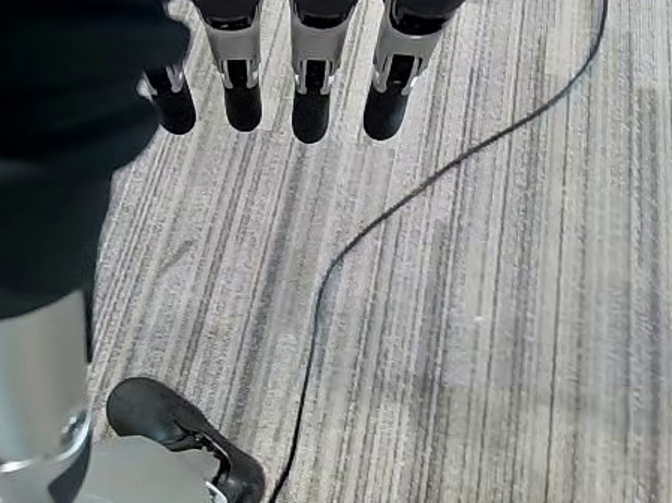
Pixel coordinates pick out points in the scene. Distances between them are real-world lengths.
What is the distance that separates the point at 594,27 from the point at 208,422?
0.676 m

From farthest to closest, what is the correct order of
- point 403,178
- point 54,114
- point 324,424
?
point 403,178 → point 324,424 → point 54,114

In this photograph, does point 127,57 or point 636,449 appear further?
point 636,449

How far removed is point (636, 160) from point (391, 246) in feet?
0.992

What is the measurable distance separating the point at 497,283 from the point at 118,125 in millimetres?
529

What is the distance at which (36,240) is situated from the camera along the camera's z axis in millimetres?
61

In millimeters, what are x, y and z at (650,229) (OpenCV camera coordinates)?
(342, -25, 576)

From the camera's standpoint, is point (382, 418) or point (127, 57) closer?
point (127, 57)

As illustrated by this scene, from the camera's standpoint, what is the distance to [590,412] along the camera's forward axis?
0.519m

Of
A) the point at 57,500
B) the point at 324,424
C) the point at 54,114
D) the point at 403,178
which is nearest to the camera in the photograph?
the point at 54,114

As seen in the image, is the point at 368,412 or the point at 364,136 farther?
the point at 364,136

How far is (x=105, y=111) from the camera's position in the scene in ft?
0.203

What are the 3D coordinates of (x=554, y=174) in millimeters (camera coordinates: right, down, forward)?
(251, -90, 592)

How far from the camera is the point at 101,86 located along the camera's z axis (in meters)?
0.060

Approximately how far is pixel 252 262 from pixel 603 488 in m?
0.413

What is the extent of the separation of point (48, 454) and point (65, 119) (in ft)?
0.194

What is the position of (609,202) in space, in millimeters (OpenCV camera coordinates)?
(306, -56, 585)

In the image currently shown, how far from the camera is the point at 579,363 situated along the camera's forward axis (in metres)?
0.531

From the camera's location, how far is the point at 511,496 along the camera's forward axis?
1.614 feet

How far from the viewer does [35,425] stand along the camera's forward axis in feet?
0.238

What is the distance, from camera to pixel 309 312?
20.73 inches

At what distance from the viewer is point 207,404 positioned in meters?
0.490

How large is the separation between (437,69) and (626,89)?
223 mm
